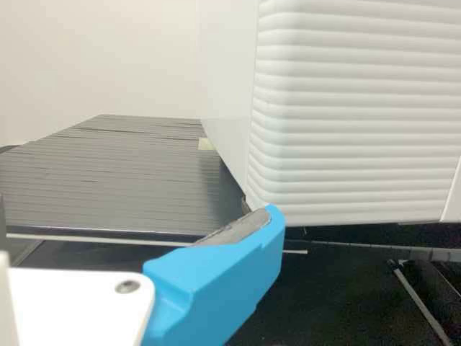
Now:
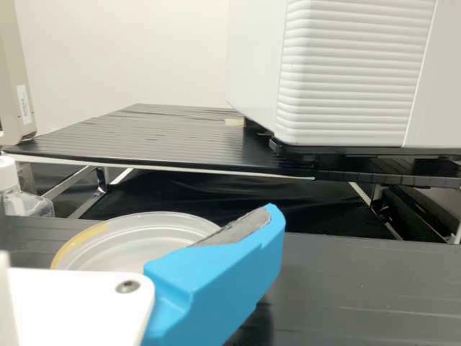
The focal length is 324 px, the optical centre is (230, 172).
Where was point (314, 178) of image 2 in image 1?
[306, 252]
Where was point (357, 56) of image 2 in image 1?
[375, 91]
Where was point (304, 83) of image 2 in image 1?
[287, 136]
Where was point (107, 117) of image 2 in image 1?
[52, 140]
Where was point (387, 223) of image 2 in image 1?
[396, 269]
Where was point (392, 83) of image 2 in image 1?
[430, 131]
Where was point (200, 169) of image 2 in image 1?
[143, 241]
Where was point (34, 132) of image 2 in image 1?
out of view
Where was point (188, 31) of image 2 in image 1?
[160, 30]
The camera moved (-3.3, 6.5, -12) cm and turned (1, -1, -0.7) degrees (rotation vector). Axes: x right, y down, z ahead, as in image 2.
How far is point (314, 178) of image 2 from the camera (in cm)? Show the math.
Match in image 1: (306, 252)
Lens distortion: small
Corrected for the turn = (306, 252) rotated by (-1, 1, 0.7) degrees = (311, 259)
Shift in y = 259 - 178 = 81 px
Pixels from centre = 259 - 172 = 87 px
Depth = (focal length · move down - pixels from centre · move ahead) / shift = (324 · 6.5 - 87 · (-12)) / 81 = (2106 - (-1044)) / 81 = 3150 / 81 = 38.9 cm
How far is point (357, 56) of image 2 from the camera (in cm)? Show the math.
Match in image 1: (375, 91)
Lens distortion: small
Corrected for the turn = (375, 91) rotated by (-1, 1, 0.7) degrees = (382, 98)
Shift in y = 98 - 56 = 42 px
Pixels from centre = 98 - 172 = -74 px
Depth = (focal length · move down - pixels from centre · move ahead) / shift = (324 · 6.5 - (-74) · (-12)) / 42 = (2106 - 888) / 42 = 1218 / 42 = 29.0 cm
